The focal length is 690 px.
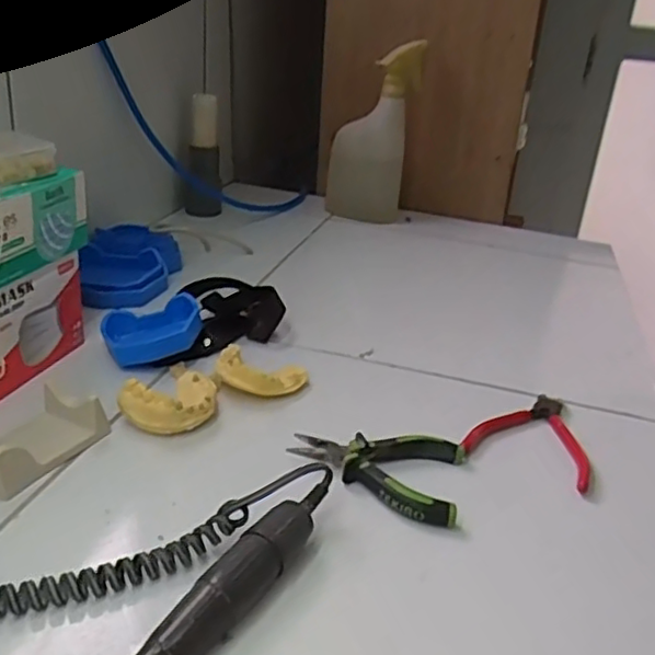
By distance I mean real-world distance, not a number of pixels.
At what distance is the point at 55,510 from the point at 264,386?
0.172 metres

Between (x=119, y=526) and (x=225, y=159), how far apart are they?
2.448 ft

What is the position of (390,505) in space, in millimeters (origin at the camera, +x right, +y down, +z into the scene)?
(39, 109, 426)

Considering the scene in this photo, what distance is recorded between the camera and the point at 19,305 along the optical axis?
49.2 centimetres

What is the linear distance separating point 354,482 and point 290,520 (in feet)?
0.259

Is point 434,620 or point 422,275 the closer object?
point 434,620

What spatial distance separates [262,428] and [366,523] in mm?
108

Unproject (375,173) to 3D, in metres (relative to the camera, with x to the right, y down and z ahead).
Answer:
(0.064, -0.207, 0.934)

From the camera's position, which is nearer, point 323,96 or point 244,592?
point 244,592

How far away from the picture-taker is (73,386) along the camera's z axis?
1.787 ft

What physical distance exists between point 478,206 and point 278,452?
0.629 m

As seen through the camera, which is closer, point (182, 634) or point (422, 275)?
point (182, 634)

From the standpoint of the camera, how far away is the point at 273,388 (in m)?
0.522

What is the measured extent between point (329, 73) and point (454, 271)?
13.07 inches

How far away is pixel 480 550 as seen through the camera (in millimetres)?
404

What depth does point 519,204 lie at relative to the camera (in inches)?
63.78

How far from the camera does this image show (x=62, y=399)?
1.543 feet

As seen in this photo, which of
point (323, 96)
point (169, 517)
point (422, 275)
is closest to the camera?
point (169, 517)

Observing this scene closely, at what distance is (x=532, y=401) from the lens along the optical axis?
0.560m

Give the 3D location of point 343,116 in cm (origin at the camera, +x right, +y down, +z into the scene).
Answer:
(2.2, -29.8, 97.9)

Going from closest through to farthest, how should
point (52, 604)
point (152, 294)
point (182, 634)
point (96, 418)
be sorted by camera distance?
1. point (182, 634)
2. point (52, 604)
3. point (96, 418)
4. point (152, 294)

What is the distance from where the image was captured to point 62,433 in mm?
453

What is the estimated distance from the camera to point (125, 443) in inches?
18.17
